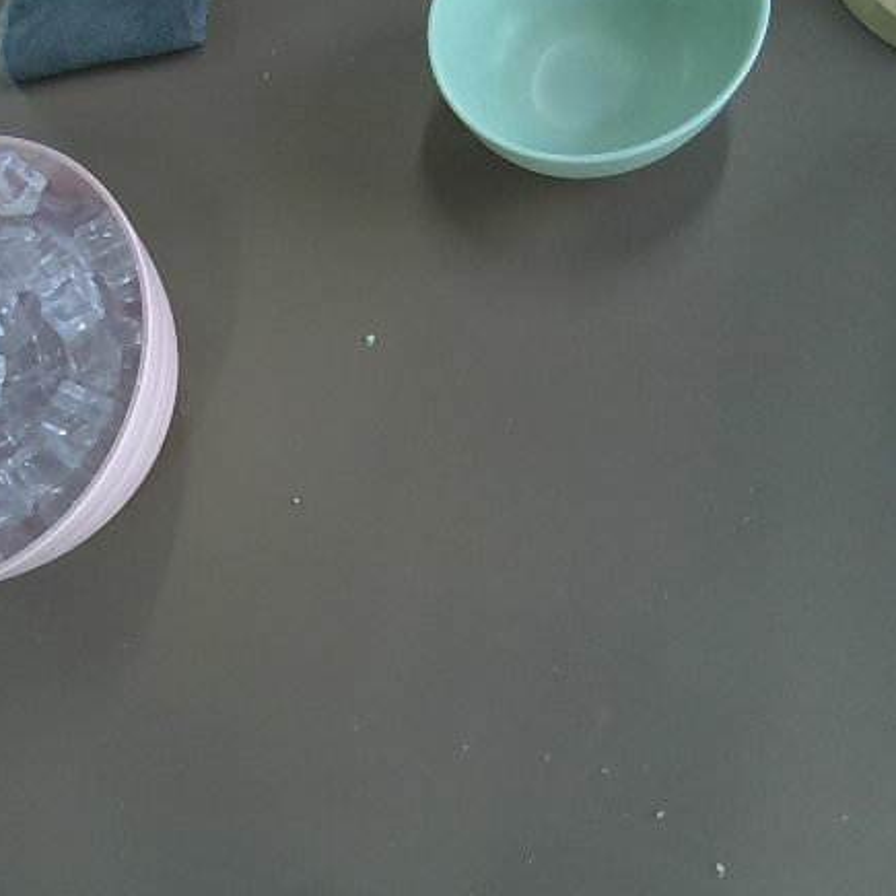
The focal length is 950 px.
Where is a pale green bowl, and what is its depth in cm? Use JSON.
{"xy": [594, 31], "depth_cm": 43.1}
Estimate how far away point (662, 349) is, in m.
0.41
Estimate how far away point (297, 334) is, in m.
0.46
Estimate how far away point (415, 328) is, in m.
0.44
